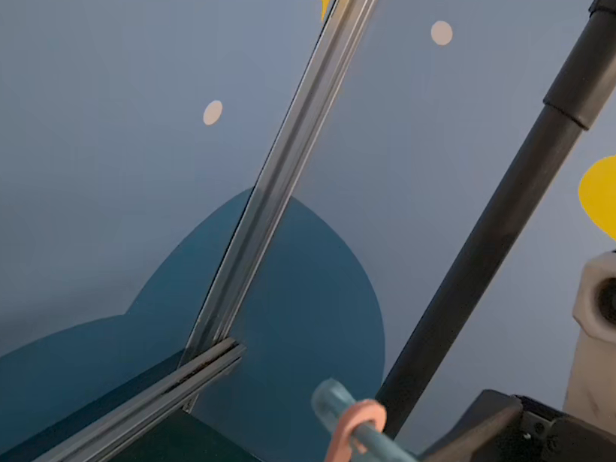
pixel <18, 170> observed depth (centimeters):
37.4
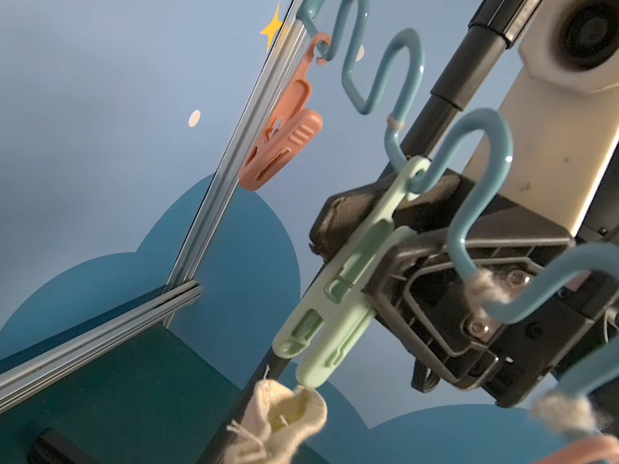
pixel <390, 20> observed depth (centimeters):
68.3
